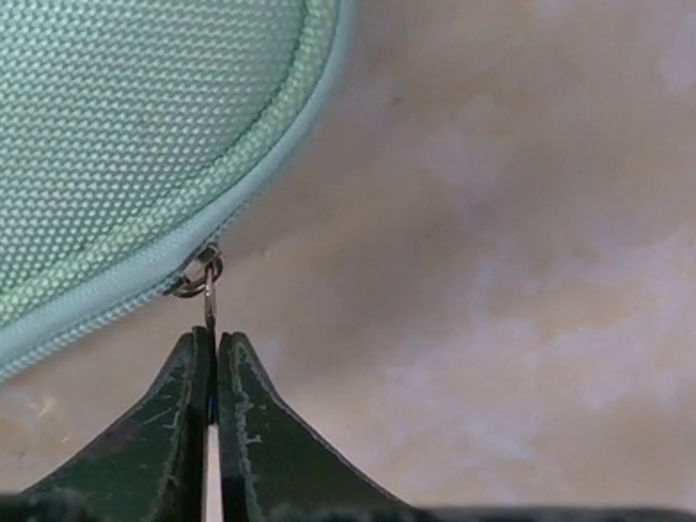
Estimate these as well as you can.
What's the z-distance of the point at (328, 171) from the camera (millimeters)? Number only.
209
Between the point at (531, 423) and the point at (47, 221), what's closest to the camera?
point at (47, 221)
How far off is the point at (43, 398) from whoever took this picture (millimeters)? Number only.
218
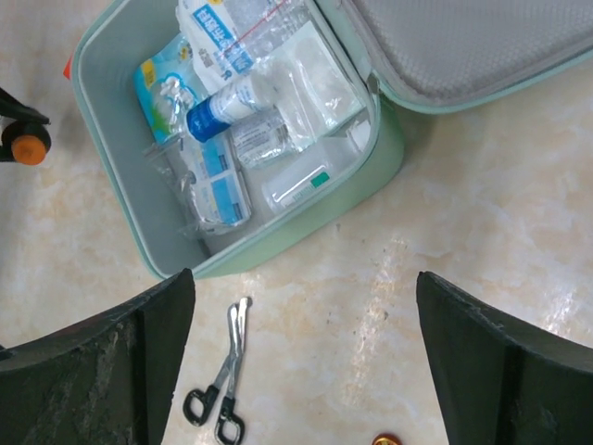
What's the z-distance of the point at (440, 305) from the camera (millimeters)? Number only.
120
Between the point at (79, 235) and the point at (248, 277), what's closest to the camera?
point at (248, 277)
How far off is the point at (128, 107) from whoever took this picture (millimeters)? Number only.
413
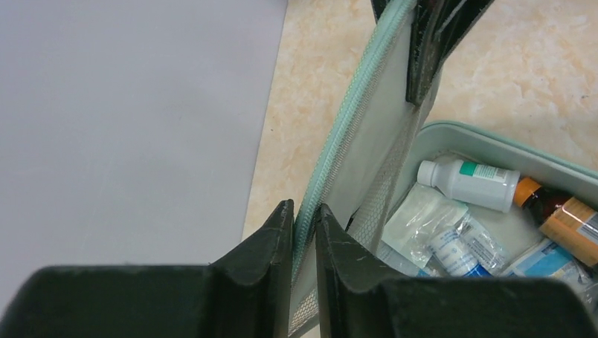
What's the z-distance of the point at (460, 23) from the camera (millimeters)? Number only.
172
Between the point at (512, 78) and the point at (6, 59), what's closest to the camera?
point at (6, 59)
How far off is the point at (190, 85) from whoever took this picture (millimeters)? Number only.
461
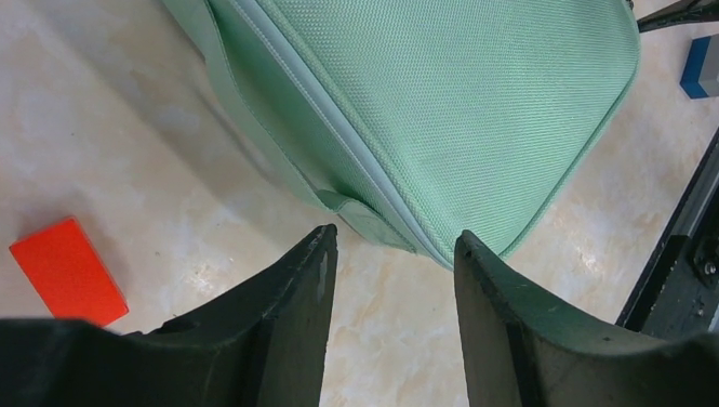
What's the z-distance of the point at (1, 109) from the camera (millimeters)? Number only.
218
Between the point at (441, 255) and the point at (634, 320), what's closest to the camera?
point at (441, 255)
How far off is the point at (633, 118) from whoever took this picture (millimeters)? Number only.
456
